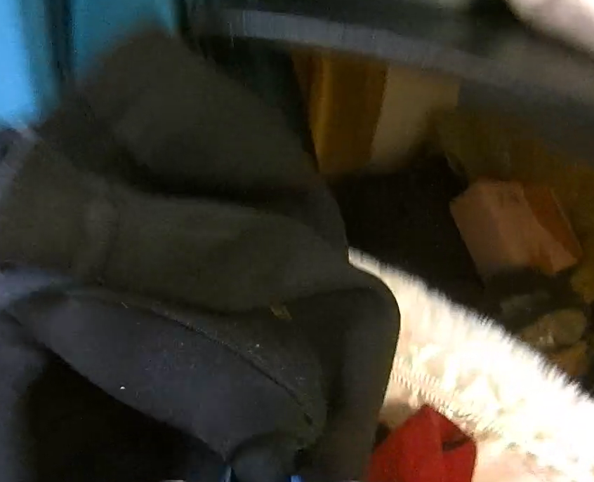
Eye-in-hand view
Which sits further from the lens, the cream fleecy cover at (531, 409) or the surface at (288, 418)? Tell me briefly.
I think the cream fleecy cover at (531, 409).
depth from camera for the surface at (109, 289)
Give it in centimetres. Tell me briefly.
It's 12.1 cm away.
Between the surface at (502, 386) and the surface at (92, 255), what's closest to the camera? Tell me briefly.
The surface at (92, 255) sits closer.
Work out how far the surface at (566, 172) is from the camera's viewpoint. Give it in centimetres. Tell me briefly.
It's 54.8 cm away.
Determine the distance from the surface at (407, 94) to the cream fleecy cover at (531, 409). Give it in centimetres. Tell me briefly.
Close to 47.0 cm.
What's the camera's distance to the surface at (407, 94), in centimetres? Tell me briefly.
58.5 cm from the camera.
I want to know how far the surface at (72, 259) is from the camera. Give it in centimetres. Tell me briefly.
Somewhere near 12.0 cm.
